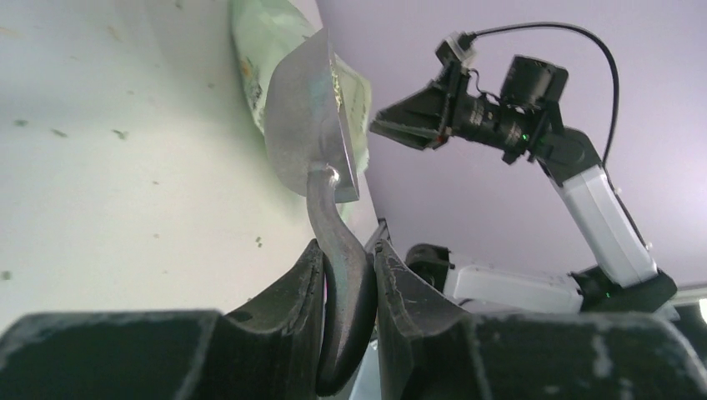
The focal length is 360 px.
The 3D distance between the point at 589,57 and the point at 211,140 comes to 751 mm.
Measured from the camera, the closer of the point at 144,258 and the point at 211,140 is the point at 144,258.
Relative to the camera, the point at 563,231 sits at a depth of 800 mm.
